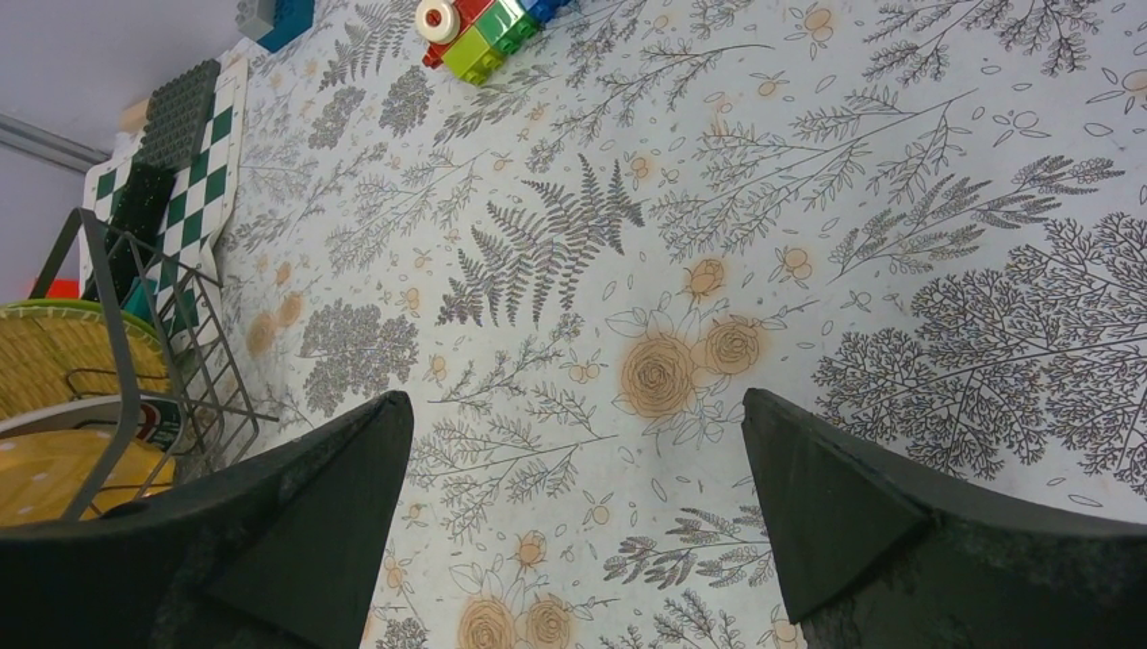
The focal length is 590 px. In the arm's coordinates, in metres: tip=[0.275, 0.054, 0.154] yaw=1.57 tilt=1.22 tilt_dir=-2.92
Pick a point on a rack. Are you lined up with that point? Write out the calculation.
Rack: at (221, 419)
Spot straight below the gripper: (743, 446)
Gap right in the picture ≈ -0.420 m
Gap up in the picture ≈ 0.040 m
Picture right, in the arm's axes = (cos(yaw), sin(yaw)) = (cos(1.57), sin(1.57)) = (0.001, 1.000)
Picture up, in the arm's axes = (-sin(yaw), cos(yaw)) = (-1.000, 0.001)
Move = gap right * picture right + gap up * picture up = -0.420 * (0.001, 1.000) + 0.040 * (-1.000, 0.001) = (-0.040, -0.420) m
New position = tip + move = (0.275, 0.054) + (-0.040, -0.420) = (0.235, -0.366) m
Length of the move = sqrt((-0.040)^2 + (-0.420)^2) = 0.422 m
Lined up (within 0.02 m)? 0.422 >= 0.02, so no
